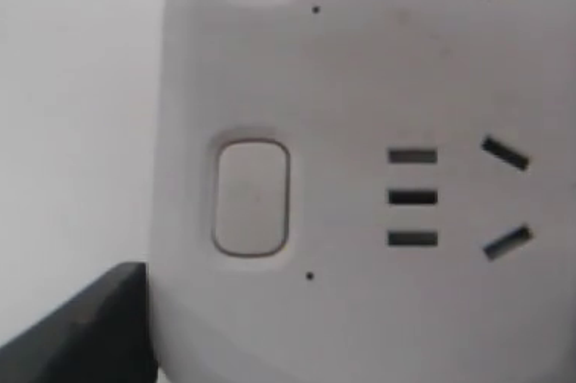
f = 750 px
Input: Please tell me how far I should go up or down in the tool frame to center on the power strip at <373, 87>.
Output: up: 1.6 in
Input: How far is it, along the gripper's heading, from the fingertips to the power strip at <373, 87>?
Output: 0.4 in
